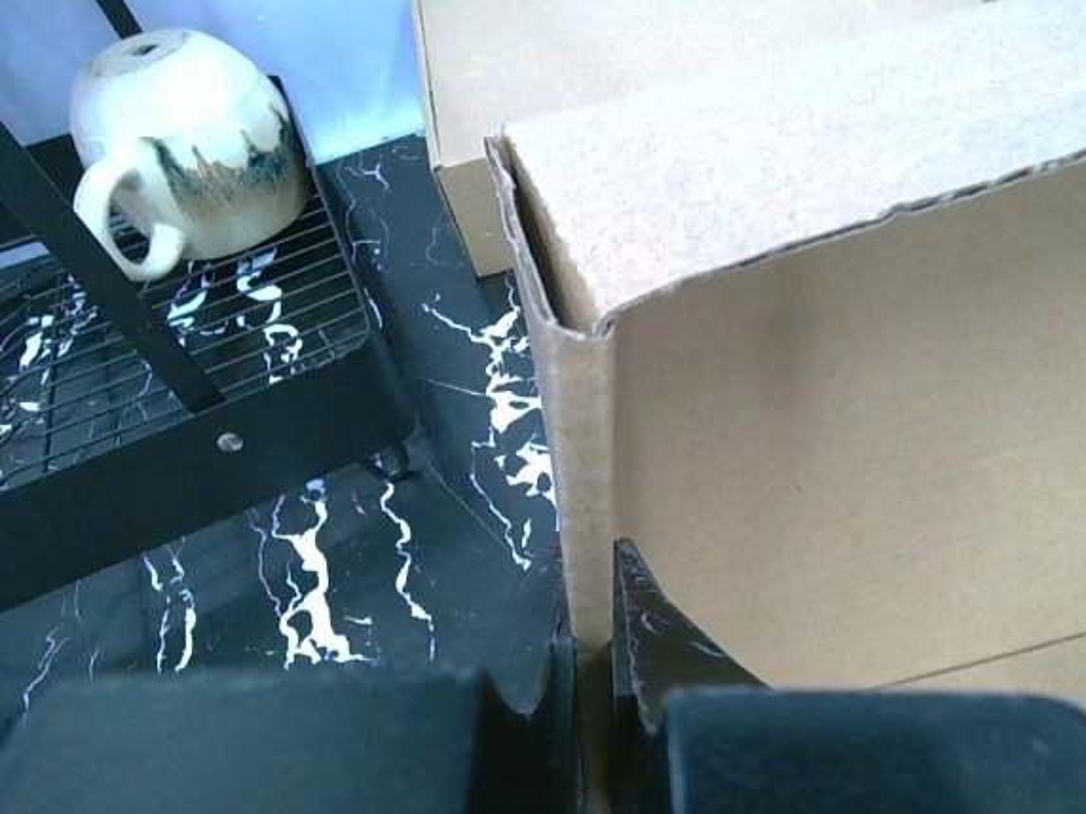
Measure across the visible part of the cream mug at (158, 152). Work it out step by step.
True size ≈ 9.8 cm
Opposite edges: (84, 176), (287, 112)
Size in pixels = √((287 − 84)² + (176 − 112)²) = 213 px
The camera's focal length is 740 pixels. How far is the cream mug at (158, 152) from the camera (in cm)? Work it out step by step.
Distance from the camera = focal length × true size / size in pixels = 740 × 9.8 / 213 = 34.0 cm
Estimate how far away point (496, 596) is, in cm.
27.1
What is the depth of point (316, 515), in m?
0.305
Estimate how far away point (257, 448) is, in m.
0.265
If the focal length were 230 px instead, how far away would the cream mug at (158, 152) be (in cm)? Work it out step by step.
Distance from the camera = focal length × true size / size in pixels = 230 × 9.8 / 213 = 10.6 cm
